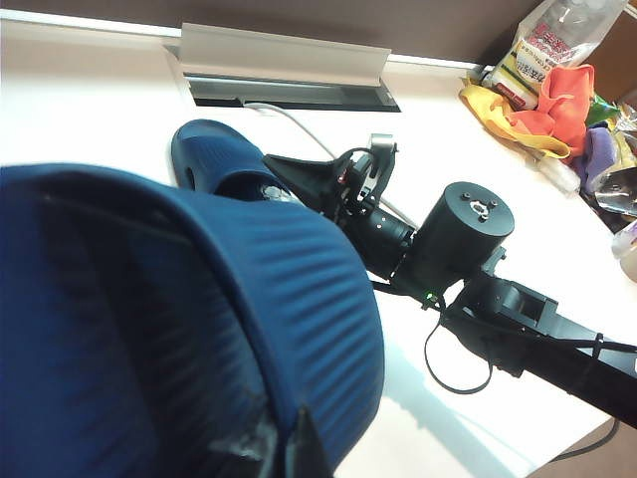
[request] For this image, is the camera closer to the spot at (19, 123) or not, when compared with the spot at (566, 87)? Reply YES or NO.
[reply] YES
[request] Tell me how far into the scene the spot at (623, 65) sits, measured from the camera. I need it in centimetres.
[reply] ~93.8 cm
[request] Checking: how far is the spot at (541, 323) from my camera right now? I need it in centimetres.
[reply] ~35.9 cm
[request] what is distance of the spot at (166, 147) to the camera
I need it in centimetres.
[reply] ~55.5 cm
[request] Depth reading at the spot at (512, 440)? I need it in centimetres.
[reply] ~51.3 cm
[request] Please estimate how far the spot at (623, 65) lies from the spot at (512, 440). I need it in centimetres.
[reply] ~83.3 cm
[request] Is the separation between the spot at (453, 387) and the camera under 90 cm? Reply YES or NO.
[reply] YES
